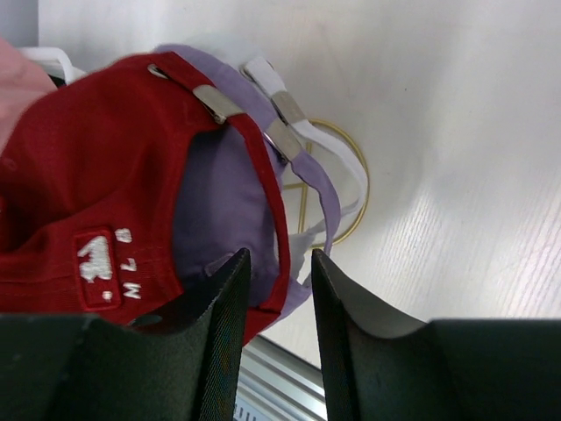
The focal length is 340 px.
**Say the depth of the red cap near (96, 184). (Unit: centimetres) Round it. Answer in a sentence.**
The red cap near (96, 184) sits about 15 cm away.

**So how much further back is the lavender cap near (223, 189) than pixel (225, 382), then (centimetres)? Round it. Tell me briefly.**
7 cm.

**I want to know how far pixel (287, 203) is from the camera. (Unit: centimetres) Round it. Answer in a sentence.**
The camera is 40 cm from pixel (287, 203).

**I'm trying to tell which is farther from the camera, pixel (43, 159) or pixel (288, 400). Answer in a sentence.**
That's pixel (288, 400).

**Tell me the distance from the viewpoint to pixel (506, 153). (Unit: centimetres) Round it. Answer in a sentence.**
Pixel (506, 153) sits about 28 cm away.

**From where the camera is, is pixel (513, 295) the more distant one compared to pixel (311, 113)?**
no

